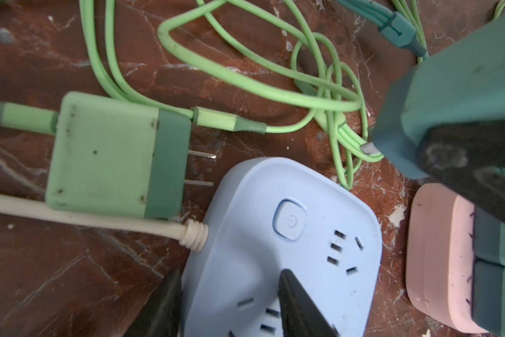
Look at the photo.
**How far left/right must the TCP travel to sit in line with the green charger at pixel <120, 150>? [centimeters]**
left: 4 cm

